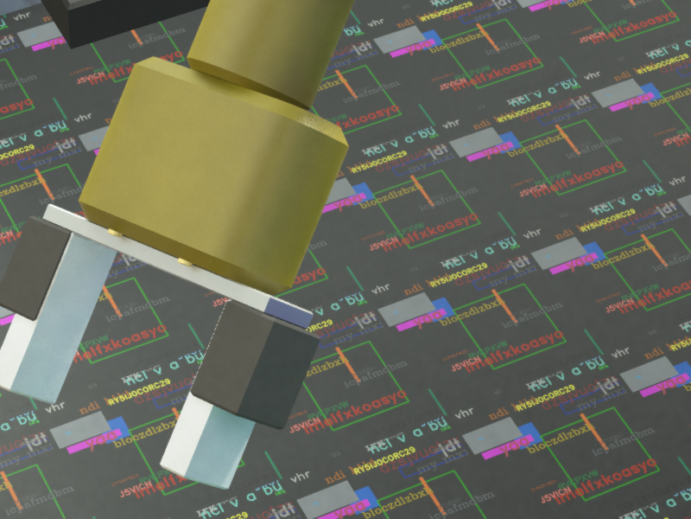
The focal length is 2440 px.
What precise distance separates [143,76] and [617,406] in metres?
1.415

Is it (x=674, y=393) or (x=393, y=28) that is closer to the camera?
(x=674, y=393)

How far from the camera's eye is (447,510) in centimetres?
210.4

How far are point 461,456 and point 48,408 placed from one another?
368mm

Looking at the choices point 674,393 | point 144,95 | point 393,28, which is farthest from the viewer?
point 393,28

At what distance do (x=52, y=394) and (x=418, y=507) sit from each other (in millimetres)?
1282

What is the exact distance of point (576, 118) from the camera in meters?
2.429

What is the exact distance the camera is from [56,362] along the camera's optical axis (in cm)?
84.2

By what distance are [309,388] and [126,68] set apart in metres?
0.450

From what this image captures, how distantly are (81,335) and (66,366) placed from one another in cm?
1.2

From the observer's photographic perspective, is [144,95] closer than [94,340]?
Yes

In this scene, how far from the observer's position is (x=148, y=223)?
31.56 inches

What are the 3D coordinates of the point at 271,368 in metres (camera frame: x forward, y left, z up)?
(0.776, 0.023, -0.034)

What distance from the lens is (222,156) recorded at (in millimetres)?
791

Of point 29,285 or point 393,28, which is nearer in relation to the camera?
point 29,285

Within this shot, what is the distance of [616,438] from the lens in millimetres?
2161

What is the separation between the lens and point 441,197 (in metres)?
2.351

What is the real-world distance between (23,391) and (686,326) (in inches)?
58.21

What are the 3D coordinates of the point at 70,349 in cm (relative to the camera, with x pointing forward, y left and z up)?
(84.6, 9.5, -3.1)

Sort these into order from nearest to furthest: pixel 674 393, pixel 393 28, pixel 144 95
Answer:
pixel 144 95 < pixel 674 393 < pixel 393 28

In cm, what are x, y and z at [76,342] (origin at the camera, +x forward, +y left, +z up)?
(84.7, 9.3, -2.9)

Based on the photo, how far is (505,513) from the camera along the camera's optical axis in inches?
82.82

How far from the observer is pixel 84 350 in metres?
2.212
